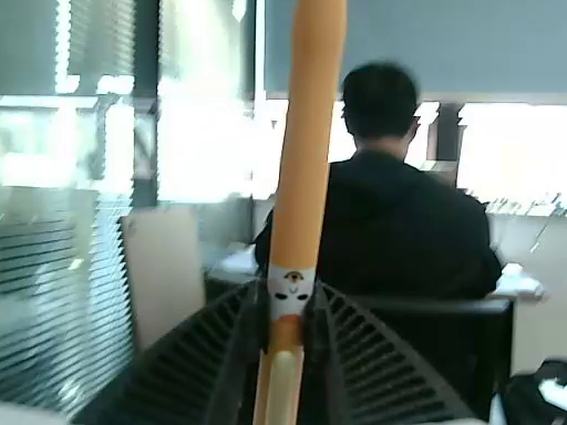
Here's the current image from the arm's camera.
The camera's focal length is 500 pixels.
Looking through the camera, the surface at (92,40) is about 4ft away.
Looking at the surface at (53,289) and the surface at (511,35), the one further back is the surface at (511,35).
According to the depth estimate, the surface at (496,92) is 7ft from the camera.
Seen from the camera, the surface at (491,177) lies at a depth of 7ft.
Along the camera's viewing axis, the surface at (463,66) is 7ft out.
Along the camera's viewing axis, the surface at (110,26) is 5ft out.
